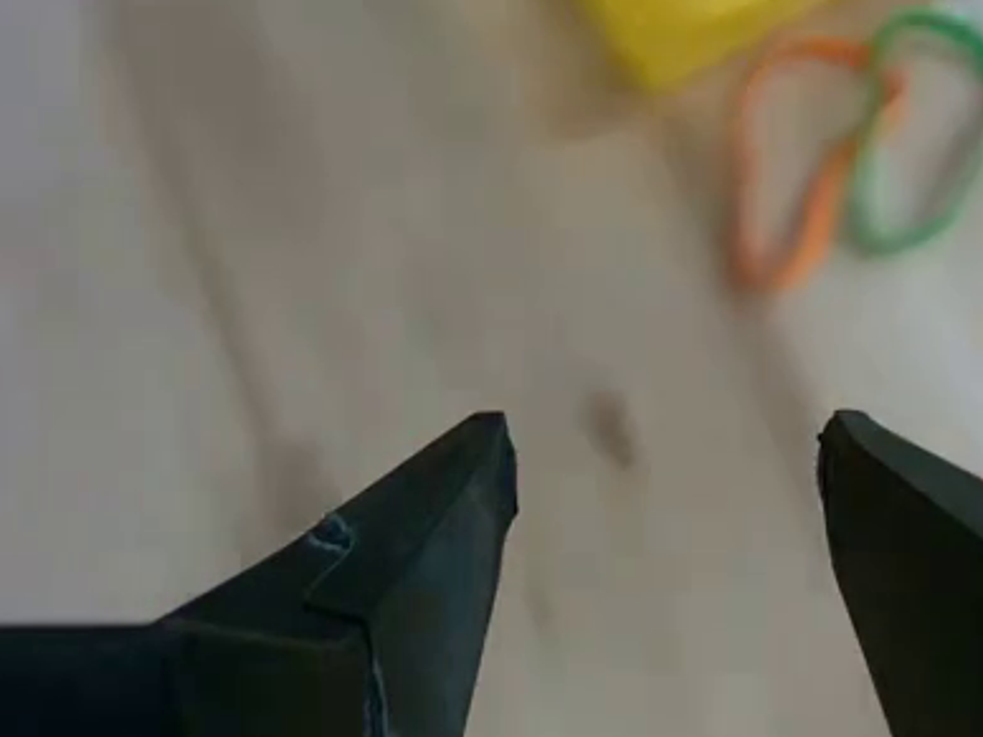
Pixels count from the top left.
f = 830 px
### I'd like the distance from the camera to the yellow basket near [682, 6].
5.8 inches

